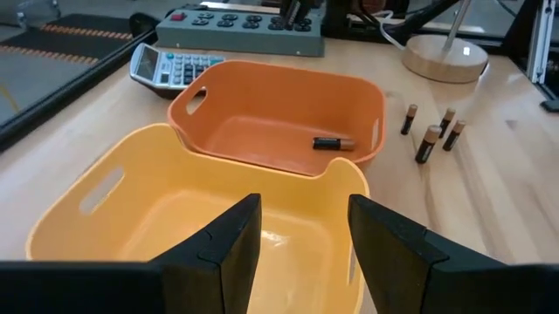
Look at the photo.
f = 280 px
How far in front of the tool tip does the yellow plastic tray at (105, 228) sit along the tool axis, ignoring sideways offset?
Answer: Roughly 4.1 in.
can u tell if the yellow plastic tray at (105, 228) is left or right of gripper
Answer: left
